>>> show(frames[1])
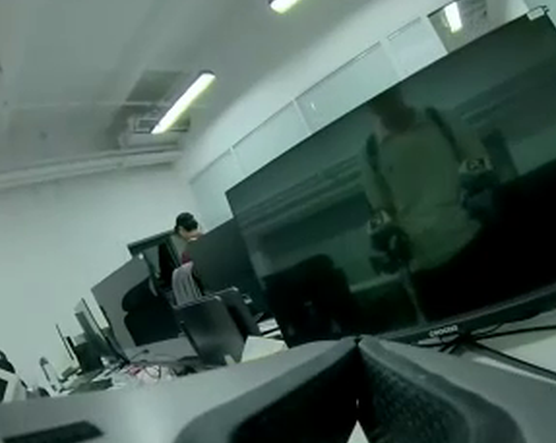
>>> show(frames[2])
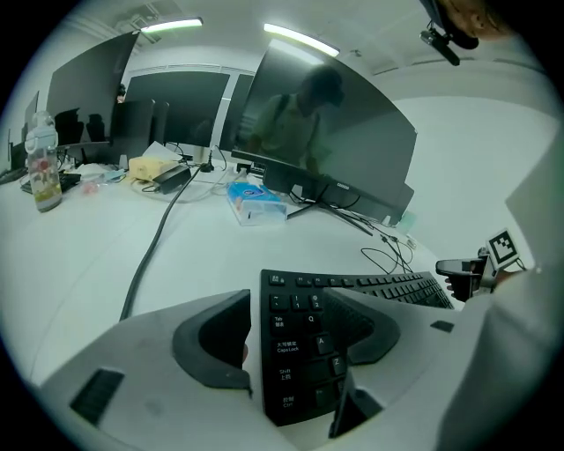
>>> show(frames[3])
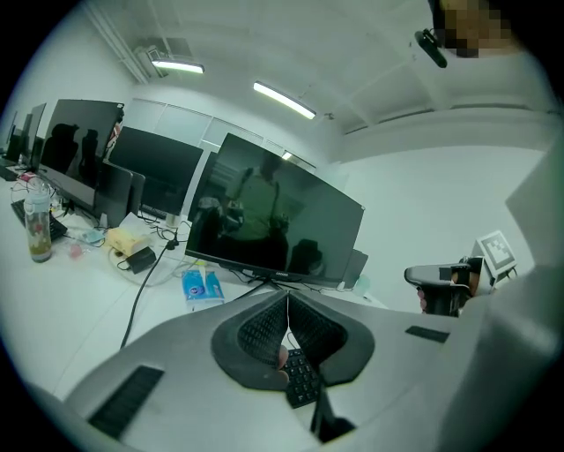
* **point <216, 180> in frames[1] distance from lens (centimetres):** 399
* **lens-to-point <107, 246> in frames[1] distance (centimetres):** 370
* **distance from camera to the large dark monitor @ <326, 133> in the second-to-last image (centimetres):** 28
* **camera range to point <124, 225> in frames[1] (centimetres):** 395
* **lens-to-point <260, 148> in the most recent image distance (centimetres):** 36
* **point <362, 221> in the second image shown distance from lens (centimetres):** 52
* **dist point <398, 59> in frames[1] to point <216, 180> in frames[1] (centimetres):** 273
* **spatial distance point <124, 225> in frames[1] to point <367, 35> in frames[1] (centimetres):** 372
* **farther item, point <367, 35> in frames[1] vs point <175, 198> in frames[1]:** point <175, 198> in frames[1]
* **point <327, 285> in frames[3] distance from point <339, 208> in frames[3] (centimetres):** 45
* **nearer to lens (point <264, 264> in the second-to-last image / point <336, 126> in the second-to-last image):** point <264, 264> in the second-to-last image
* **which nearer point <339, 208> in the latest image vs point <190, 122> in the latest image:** point <339, 208> in the latest image
